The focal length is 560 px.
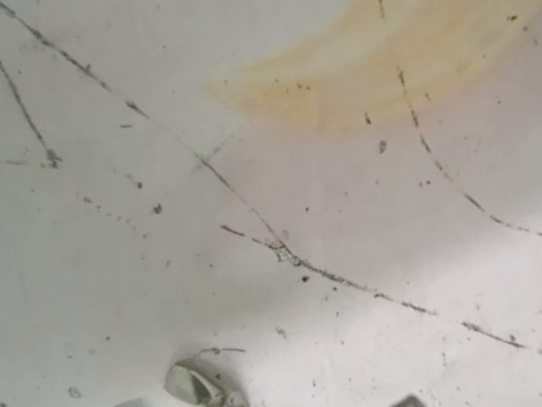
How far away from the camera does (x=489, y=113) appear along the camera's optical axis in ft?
0.502

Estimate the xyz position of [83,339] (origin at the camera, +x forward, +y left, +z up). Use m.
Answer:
(0.147, 0.045, -0.032)

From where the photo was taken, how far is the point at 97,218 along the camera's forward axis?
0.148 meters

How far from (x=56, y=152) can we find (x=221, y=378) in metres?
0.066

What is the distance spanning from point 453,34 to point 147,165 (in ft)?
0.291

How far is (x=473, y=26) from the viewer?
6.01 inches

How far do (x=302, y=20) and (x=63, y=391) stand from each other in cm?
10.7

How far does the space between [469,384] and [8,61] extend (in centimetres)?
14.2

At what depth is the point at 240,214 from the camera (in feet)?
0.490

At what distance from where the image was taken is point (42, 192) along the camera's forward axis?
0.147 meters

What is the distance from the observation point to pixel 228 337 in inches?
5.87

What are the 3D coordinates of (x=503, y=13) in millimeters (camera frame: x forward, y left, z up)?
(153, -67, 51)

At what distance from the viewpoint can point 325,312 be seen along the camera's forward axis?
0.493ft

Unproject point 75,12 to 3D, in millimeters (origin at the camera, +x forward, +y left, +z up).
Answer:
(148, 46, 43)

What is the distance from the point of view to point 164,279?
5.84 inches

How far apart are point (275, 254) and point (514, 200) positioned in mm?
70

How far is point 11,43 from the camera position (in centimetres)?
14.7
